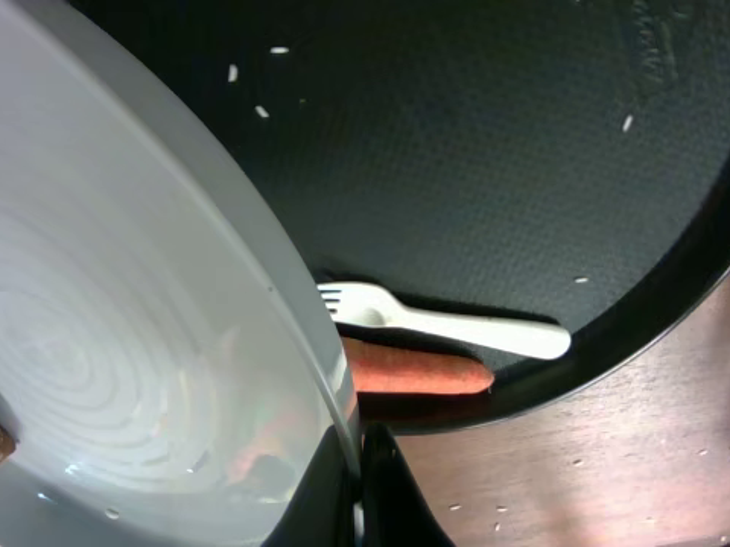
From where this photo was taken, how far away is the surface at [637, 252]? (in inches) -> 10.8 inches
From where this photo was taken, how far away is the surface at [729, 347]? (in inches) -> 12.4 inches
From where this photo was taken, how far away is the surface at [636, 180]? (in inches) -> 10.1 inches
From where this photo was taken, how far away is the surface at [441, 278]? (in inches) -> 10.6 inches
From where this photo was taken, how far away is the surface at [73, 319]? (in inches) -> 4.4 inches
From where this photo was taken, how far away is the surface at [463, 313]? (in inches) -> 11.0 inches
